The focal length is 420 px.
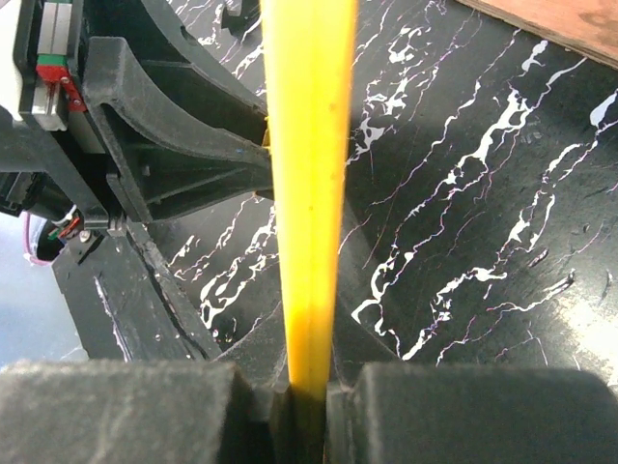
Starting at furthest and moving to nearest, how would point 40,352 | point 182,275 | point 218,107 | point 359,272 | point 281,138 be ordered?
point 40,352 > point 182,275 > point 359,272 > point 218,107 > point 281,138

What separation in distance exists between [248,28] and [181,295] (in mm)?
347

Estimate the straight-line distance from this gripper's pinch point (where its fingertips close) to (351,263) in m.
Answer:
0.202

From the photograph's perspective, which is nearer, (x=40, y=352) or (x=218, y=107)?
(x=218, y=107)

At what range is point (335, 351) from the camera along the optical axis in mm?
85

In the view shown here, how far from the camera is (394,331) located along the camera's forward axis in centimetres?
30.9

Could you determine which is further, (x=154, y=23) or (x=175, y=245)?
(x=175, y=245)

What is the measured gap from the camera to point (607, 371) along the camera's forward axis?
23.5 centimetres

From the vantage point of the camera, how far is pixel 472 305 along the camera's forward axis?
286mm

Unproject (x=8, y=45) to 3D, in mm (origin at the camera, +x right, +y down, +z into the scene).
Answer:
(-89, -55, 125)

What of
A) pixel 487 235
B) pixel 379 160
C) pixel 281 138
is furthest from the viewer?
pixel 379 160

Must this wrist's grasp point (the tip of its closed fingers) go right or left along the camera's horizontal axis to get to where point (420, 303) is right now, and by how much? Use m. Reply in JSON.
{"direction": "right", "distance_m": 0.087}

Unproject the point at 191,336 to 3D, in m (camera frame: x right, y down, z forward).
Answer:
(-0.115, 0.103, 0.412)

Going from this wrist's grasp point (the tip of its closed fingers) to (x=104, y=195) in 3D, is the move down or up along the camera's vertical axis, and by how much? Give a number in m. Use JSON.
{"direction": "up", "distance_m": 0.034}

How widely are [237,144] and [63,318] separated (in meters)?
0.477

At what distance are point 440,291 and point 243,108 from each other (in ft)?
0.626

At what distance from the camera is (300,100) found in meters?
0.048

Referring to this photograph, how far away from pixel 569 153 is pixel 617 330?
12.2 cm

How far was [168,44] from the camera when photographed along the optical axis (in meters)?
0.164

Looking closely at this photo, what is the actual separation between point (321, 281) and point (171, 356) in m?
0.398

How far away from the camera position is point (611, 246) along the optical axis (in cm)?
25.5

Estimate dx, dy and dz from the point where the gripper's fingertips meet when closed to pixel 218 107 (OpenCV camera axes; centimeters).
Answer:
(-3.7, -7.7, 4.8)

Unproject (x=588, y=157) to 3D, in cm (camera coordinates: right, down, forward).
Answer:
(19.0, -5.1, 27.9)

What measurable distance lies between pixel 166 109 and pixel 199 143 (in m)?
0.019

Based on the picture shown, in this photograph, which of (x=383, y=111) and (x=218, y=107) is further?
(x=383, y=111)

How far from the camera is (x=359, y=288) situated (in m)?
0.335

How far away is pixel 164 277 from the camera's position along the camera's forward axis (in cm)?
46.2
